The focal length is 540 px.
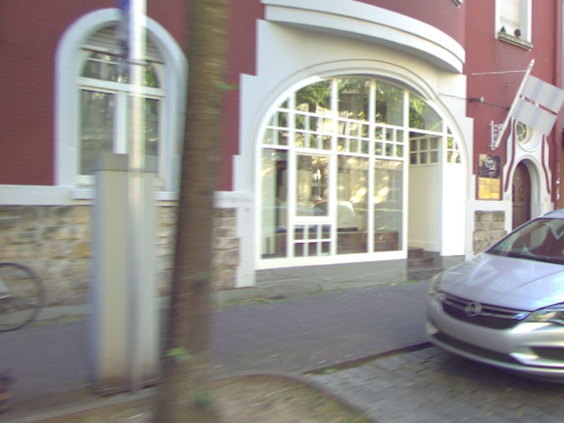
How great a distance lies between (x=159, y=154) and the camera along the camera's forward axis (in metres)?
7.21

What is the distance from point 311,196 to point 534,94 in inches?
187

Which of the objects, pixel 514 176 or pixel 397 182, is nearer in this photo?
pixel 397 182

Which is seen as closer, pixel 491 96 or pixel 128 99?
pixel 128 99

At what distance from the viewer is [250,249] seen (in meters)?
7.71

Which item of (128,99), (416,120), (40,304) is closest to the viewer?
(40,304)

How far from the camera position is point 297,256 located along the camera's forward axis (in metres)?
8.17

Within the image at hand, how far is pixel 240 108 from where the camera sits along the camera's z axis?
759 cm

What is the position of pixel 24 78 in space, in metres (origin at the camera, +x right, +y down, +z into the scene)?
(-2.74, -1.38, 6.17)

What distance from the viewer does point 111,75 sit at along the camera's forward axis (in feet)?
24.3

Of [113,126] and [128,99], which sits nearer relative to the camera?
[113,126]

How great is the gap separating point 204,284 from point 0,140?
282 centimetres

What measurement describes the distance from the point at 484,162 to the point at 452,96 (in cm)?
156

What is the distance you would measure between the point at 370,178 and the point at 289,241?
285 centimetres

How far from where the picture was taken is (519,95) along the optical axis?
33.4 feet

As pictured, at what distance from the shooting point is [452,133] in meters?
10.1

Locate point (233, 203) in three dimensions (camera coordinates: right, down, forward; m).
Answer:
(-0.65, -0.10, 7.55)

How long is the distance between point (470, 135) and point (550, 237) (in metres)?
4.57

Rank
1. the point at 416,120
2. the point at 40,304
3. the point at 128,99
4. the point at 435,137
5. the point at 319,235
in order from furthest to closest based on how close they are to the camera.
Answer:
the point at 416,120 → the point at 435,137 → the point at 319,235 → the point at 128,99 → the point at 40,304

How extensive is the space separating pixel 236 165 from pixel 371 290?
2735 millimetres

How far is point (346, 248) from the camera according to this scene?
29.0 ft

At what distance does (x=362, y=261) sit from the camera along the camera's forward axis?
28.9ft

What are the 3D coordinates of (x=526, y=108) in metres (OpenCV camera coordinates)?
(4.79, -1.95, 9.99)
